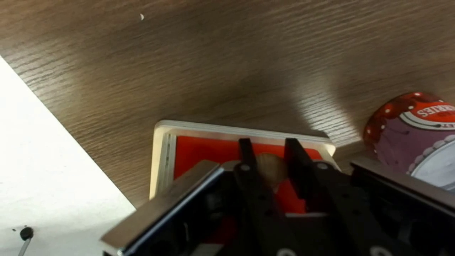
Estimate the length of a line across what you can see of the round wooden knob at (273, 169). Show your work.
Actual size ≈ 2.0 cm
Edges: (264, 153), (281, 182)
Size in pixels = sqrt((281 - 264)^2 + (182 - 153)^2) = 34 px
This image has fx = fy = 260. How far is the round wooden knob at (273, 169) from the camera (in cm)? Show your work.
Depth = focal length * actual size / size in pixels = 260 * 2.0 / 34 = 15.3 cm
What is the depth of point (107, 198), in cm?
129.3
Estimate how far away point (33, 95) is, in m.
0.179
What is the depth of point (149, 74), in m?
0.176
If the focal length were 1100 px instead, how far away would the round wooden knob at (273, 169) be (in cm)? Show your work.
Depth = focal length * actual size / size in pixels = 1100 * 2.0 / 34 = 64.7 cm
